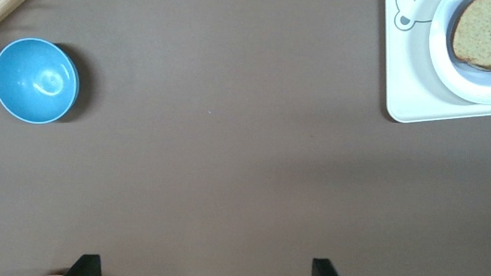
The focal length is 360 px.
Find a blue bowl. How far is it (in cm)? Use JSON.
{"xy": [35, 76], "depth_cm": 60.3}
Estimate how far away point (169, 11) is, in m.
0.598
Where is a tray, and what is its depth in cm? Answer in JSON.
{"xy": [418, 97], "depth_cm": 61.5}
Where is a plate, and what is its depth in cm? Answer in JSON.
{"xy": [476, 85], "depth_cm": 60.9}
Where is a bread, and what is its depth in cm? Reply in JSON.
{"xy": [488, 31], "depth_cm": 54.3}
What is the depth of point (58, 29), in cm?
60.5
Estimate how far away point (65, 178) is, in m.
0.651
